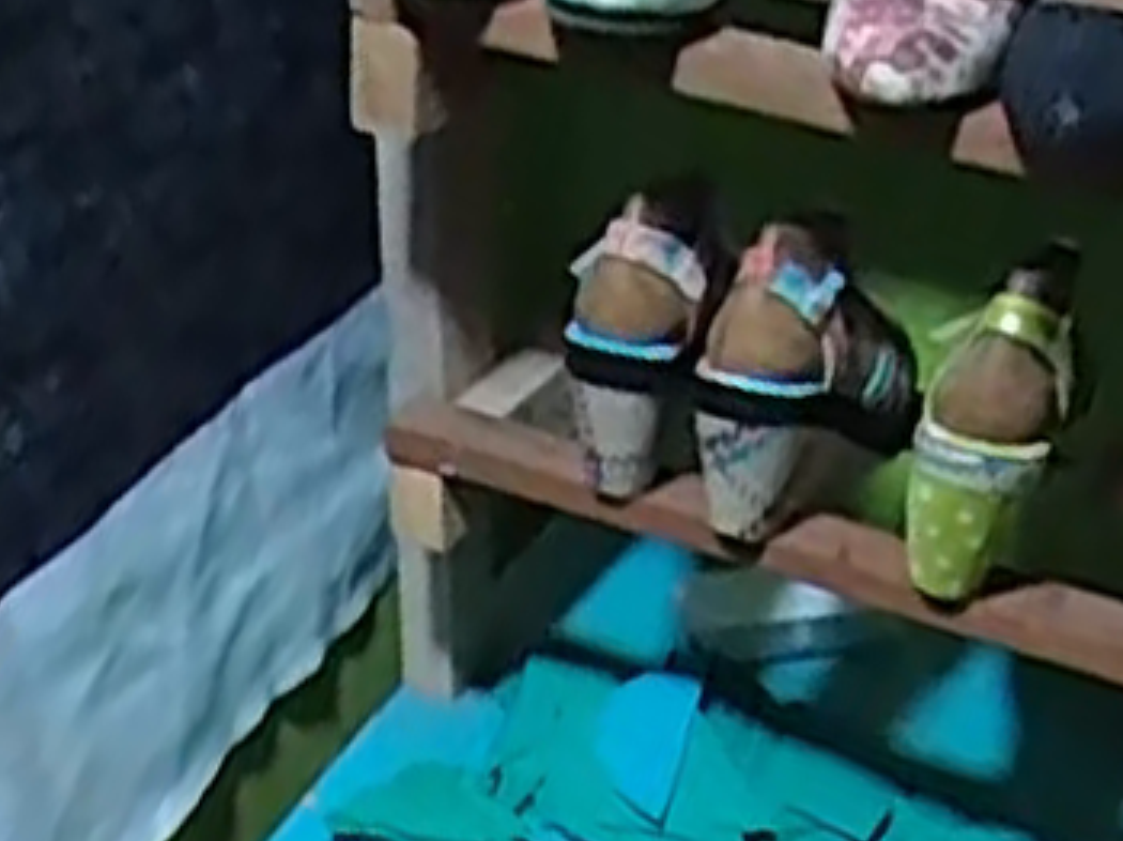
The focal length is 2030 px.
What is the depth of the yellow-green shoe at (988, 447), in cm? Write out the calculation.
Edges: (1048, 246), (961, 608)
True size across the view ≈ 17.4 cm
Size in the image = √((1048 - 961)² + (608 - 246)²) = 372 px
Depth = focal length · true size / size in the image = 2030 · 17.4 / 372 = 95.0 cm
